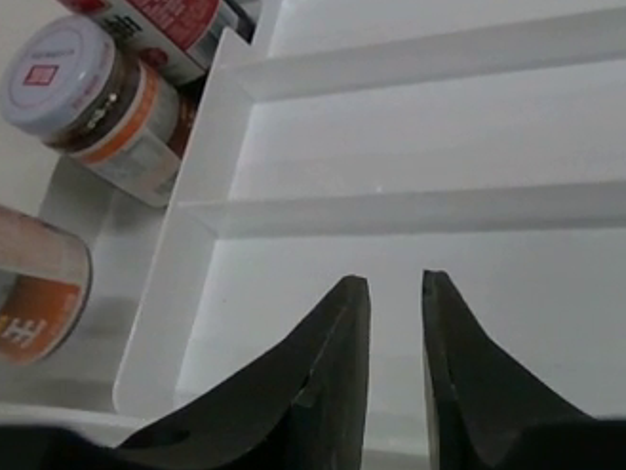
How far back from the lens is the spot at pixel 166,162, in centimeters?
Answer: Around 39 cm.
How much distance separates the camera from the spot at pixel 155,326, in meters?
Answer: Close to 0.36 m.
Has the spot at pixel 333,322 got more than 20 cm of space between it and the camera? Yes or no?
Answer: no
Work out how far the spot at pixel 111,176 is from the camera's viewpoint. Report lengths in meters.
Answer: 0.39 m from the camera.
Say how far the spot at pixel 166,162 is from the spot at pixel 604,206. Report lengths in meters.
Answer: My estimate is 0.22 m.
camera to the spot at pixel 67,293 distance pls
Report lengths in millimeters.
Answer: Roughly 333 mm.
